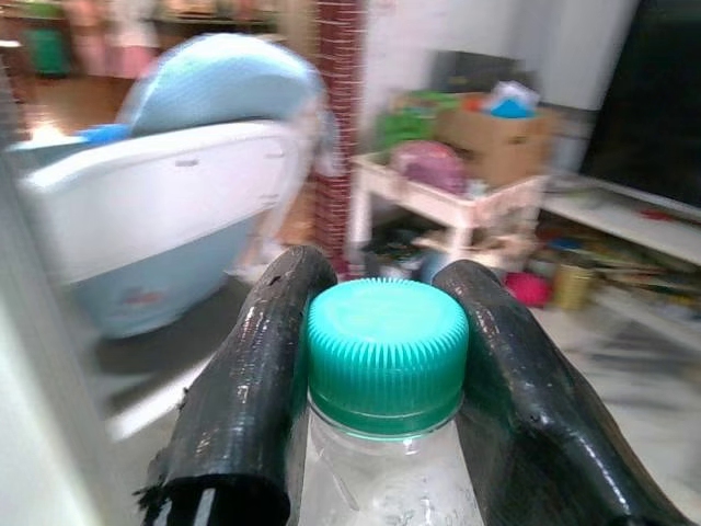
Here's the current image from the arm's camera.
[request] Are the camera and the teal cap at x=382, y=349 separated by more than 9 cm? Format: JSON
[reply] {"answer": false}
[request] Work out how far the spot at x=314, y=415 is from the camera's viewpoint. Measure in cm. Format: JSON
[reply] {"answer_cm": 7.6}
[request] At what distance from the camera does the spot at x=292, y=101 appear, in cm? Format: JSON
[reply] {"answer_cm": 59.6}
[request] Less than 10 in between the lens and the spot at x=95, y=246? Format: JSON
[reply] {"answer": false}
